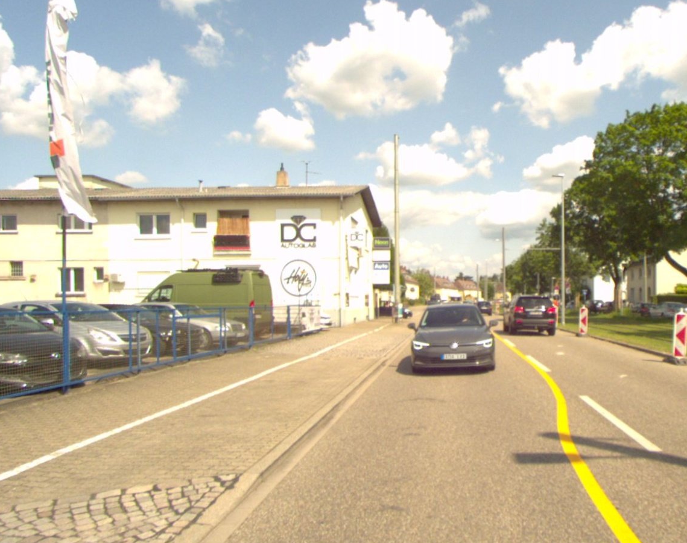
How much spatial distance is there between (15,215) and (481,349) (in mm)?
31908

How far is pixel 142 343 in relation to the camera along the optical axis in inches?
442

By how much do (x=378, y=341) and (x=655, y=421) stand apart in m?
15.2

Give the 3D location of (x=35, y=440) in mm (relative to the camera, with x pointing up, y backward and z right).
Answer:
(-1955, -6879, -3412)

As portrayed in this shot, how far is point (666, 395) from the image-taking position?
819 centimetres

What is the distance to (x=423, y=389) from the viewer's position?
32.8 ft

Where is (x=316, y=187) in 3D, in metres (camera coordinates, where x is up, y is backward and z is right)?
(5.17, -35.92, -1.31)

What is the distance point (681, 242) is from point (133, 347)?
1160 inches

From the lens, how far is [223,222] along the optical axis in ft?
105

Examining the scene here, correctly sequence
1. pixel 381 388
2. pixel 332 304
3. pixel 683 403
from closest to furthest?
pixel 683 403, pixel 381 388, pixel 332 304

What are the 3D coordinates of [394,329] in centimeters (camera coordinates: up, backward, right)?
(-319, -2969, 299)

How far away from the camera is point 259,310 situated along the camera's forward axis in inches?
691

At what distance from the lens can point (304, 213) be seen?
31308 millimetres

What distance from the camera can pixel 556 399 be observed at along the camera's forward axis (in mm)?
8127

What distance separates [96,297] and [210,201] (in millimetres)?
8330

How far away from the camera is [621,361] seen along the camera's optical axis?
1307 centimetres

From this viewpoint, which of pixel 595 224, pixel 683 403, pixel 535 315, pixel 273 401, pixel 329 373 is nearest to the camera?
pixel 683 403

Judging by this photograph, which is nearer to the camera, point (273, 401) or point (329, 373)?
point (273, 401)

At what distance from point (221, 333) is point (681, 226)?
1217 inches

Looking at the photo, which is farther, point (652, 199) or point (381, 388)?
point (652, 199)

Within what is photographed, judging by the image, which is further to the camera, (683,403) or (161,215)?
(161,215)

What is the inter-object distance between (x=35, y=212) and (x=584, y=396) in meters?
33.7

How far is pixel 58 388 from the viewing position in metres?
9.74
